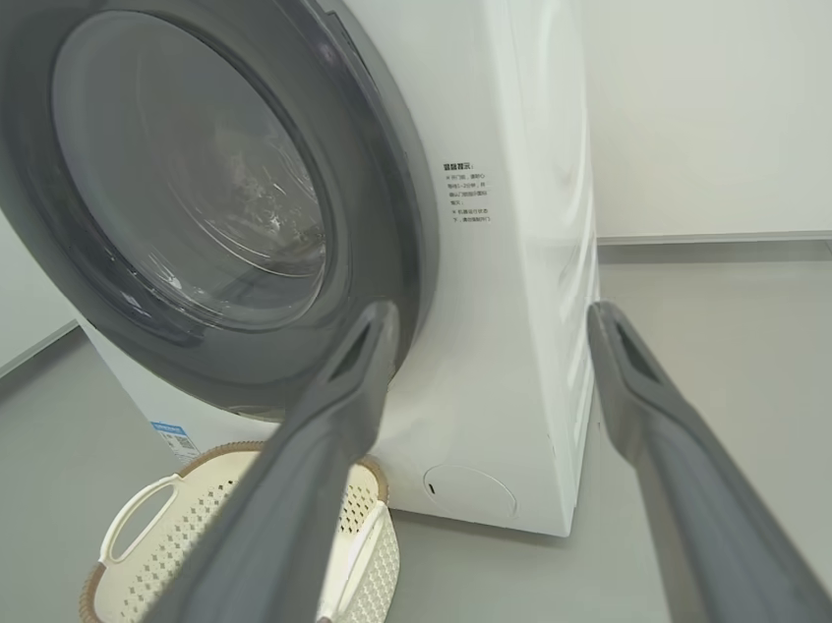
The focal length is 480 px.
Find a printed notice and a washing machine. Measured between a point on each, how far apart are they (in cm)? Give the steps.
Printed notice: pixel (462, 178), depth ≈ 34.6 cm
Washing machine: pixel (270, 104), depth ≈ 34.2 cm
Gap across the image ≈ 14.6 cm
Depth gap = 34.6 - 34.2 = 0.4 cm
Straight-line distance = √(gap across the image² + depth gap²) = √(14.6² + 0.4²) = 14.6 cm
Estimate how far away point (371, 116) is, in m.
0.31
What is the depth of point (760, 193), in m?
0.88
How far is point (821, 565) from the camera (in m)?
0.50
